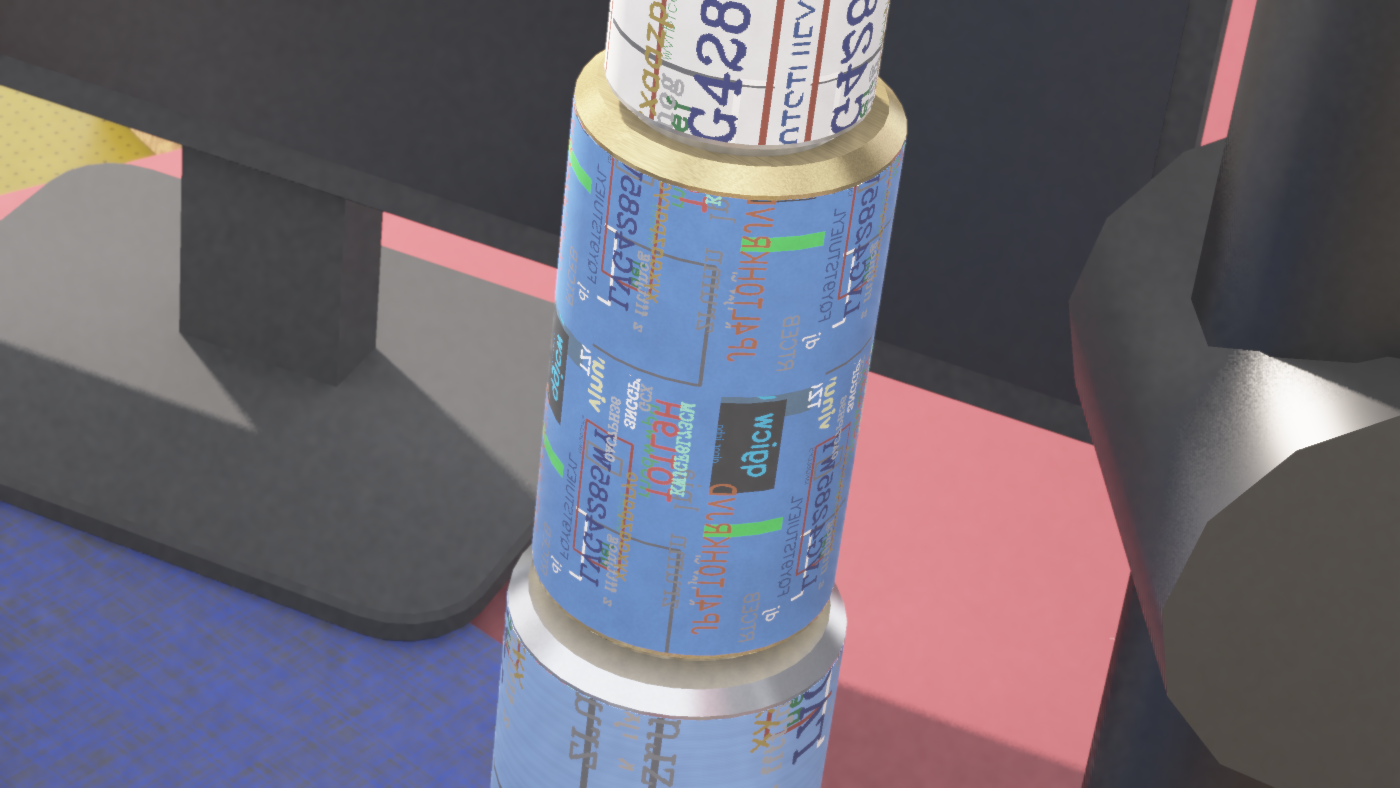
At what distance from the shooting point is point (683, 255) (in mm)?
627

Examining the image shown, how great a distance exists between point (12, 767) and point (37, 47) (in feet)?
0.739

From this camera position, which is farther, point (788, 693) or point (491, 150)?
point (491, 150)

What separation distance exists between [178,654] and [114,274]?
0.175 meters

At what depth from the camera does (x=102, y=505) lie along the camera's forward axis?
0.930 m

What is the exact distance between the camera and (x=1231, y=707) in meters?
0.656

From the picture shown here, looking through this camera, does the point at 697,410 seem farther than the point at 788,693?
No

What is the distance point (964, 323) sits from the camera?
87.2 centimetres

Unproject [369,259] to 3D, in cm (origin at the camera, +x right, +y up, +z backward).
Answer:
(-9.9, 4.0, -98.2)

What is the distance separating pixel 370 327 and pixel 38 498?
0.398ft

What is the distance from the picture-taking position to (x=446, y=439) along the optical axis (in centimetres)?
97.3

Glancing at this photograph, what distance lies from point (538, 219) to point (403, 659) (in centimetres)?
12.8

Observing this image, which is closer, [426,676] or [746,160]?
[746,160]

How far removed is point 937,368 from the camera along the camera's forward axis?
88.4 centimetres

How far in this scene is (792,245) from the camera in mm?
626

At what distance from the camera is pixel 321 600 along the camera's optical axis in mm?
908

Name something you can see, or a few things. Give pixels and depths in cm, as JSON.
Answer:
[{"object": "can", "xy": [707, 377], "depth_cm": 64.1}]

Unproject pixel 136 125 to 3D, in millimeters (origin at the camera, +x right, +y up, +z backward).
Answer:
(-165, 79, -956)
